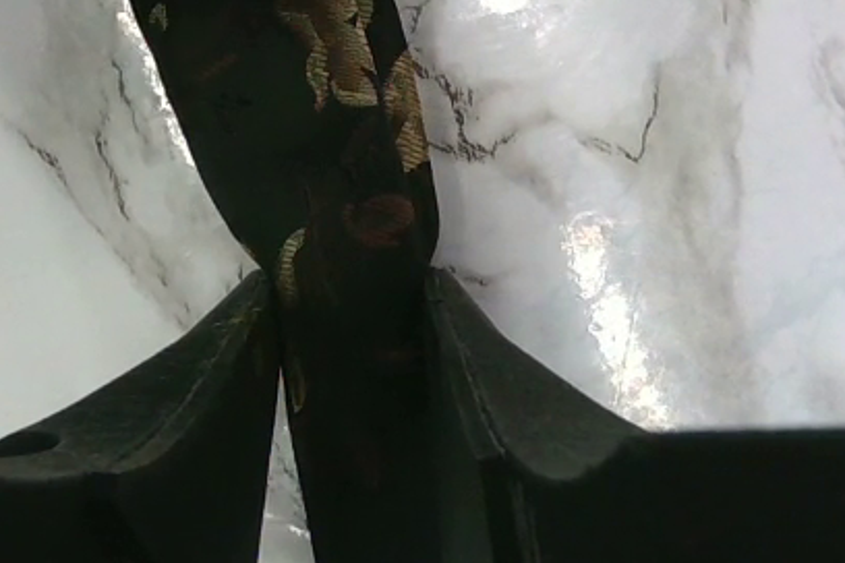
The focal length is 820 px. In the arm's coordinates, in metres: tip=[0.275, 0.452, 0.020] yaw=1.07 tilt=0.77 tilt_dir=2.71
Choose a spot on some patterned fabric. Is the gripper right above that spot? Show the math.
Patterned fabric: at (282, 54)
Spot straight below the gripper: (349, 289)
Gap right in the picture: about -0.009 m
Gap up in the picture: about 0.042 m
Picture right, in the arm's axes = (cos(yaw), sin(yaw)) = (cos(1.07), sin(1.07)) = (0.480, 0.877)
Picture up, in the arm's axes = (-sin(yaw), cos(yaw)) = (-0.877, 0.480)
Move = gap right * picture right + gap up * picture up = -0.009 * (0.480, 0.877) + 0.042 * (-0.877, 0.480) = (-0.041, 0.012) m
Target = tip + move = (0.275, 0.452) + (-0.041, 0.012) = (0.234, 0.464) m
Distance to move = sqrt((-0.041)^2 + 0.012^2) = 0.043 m
Lined up (within 0.02 m)? 0.043 >= 0.02, so no
